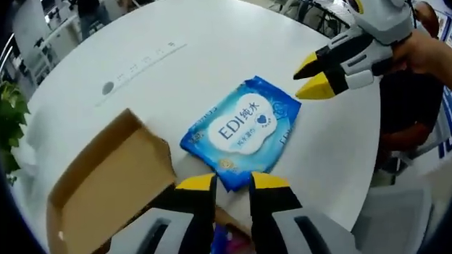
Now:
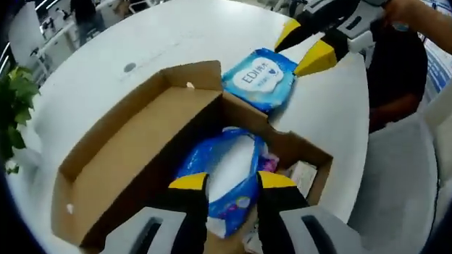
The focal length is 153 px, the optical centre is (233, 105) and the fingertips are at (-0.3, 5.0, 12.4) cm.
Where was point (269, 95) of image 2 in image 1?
[251, 159]
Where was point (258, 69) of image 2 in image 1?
[244, 116]
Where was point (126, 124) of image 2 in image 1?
[106, 159]
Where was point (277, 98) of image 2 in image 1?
[261, 161]
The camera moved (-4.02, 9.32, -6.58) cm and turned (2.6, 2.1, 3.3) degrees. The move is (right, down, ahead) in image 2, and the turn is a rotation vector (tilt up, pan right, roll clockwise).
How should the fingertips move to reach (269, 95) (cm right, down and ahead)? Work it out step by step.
In image 1: (251, 159)
Lens distortion: small
Corrected for the turn = (251, 159) rotated by (-2.6, -2.1, -3.3) degrees = (249, 166)
Disparity in y = 166 - 95 = 71 px
Pixels from centre = 166 - 105 = 61 px
Depth = (focal length × move down - pixels from centre × move ahead) / disparity = (153 × 9.32 - 61 × (-6.58)) / 71 = (1425.96 - (-401.38)) / 71 = 1827.34 / 71 = 25.7 cm
Right of the camera = (x - centre x) × depth / focal length = (269 - 233) × 25.7 / 153 = 6.0 cm
Down from the camera = (y - centre y) × depth / focal length = (95 - 105) × 25.7 / 153 = -1.7 cm
Offset = (right, down, depth) - fingertips = (6.0, -1.7, 25.7) - (-0.3, 5.0, 12.4) = (6.3, -6.7, 13.3) cm
Between the fingers? no
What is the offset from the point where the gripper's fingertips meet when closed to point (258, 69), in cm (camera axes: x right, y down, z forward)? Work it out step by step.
In image 1: (244, 116)
Lens distortion: small
Corrected for the turn = (244, 116) rotated by (-2.6, -2.1, -3.3) degrees = (239, 122)
Disparity in y = 122 - 69 = 53 px
Pixels from centre = 122 - 105 = 17 px
Depth = (focal length × move down - pixels from centre × move ahead) / disparity = (153 × 9.32 - 17 × (-6.58)) / 53 = (1425.96 - (-111.86)) / 53 = 1537.82 / 53 = 29.0 cm
Right of the camera ≈ 5.0 cm
Down from the camera ≈ -7.0 cm
Offset = (right, down, depth) - fingertips = (5.0, -7.0, 29.0) - (-0.3, 5.0, 12.4) = (5.3, -12.0, 16.6) cm
Between the fingers? no
